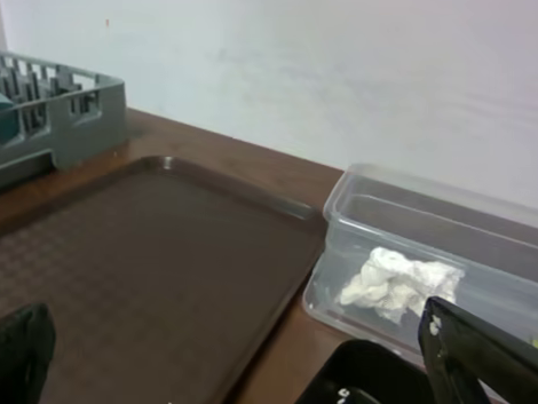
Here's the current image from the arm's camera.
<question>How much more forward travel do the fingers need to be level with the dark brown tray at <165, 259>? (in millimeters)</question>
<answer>243</answer>
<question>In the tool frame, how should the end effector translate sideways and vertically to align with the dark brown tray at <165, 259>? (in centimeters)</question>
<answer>left 6.6 and down 14.2</answer>
